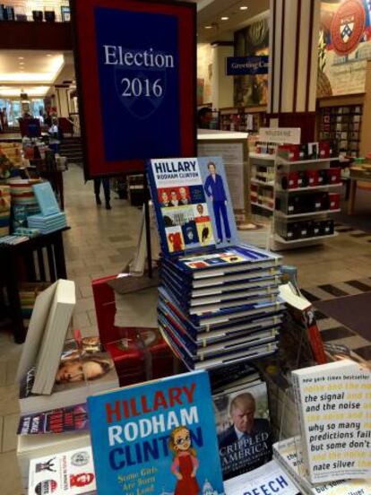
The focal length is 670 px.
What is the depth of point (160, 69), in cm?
150.6
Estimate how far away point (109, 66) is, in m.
1.43
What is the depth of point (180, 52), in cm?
152.9
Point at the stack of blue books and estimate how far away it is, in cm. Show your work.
Position in the image: (211, 269)
Opposite edges: (178, 160), (236, 360)
Apparent size = √((236 - 178)² + (360 - 160)²) = 208 px
Physical size ≈ 42.1 cm
Distance = focal length × physical size / apparent size = 670 × 42.1 / 208 = 135.6 cm
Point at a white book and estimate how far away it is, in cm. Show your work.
Position in the image: (54, 336)
Opposite edges: (40, 393), (68, 280)
Apparent size = √((68 - 40)² + (393 - 280)²) = 116 px
Physical size ≈ 23.2 cm
Distance = focal length × physical size / apparent size = 670 × 23.2 / 116 = 134.0 cm
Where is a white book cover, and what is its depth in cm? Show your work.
Position in the image: (63, 473)
Opposite edges: (29, 480), (93, 467)
Apparent size = √((93 - 29)² + (480 - 467)²) = 65 px
Physical size ≈ 12.3 cm
Distance = focal length × physical size / apparent size = 670 × 12.3 / 65 = 126.8 cm
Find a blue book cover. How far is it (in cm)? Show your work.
Position in the image: (156, 438)
Opposite edges: (91, 441), (215, 434)
Apparent size = √((215 - 91)² + (441 - 434)²) = 124 px
Physical size ≈ 22.3 cm
Distance = focal length × physical size / apparent size = 670 × 22.3 / 124 = 120.5 cm
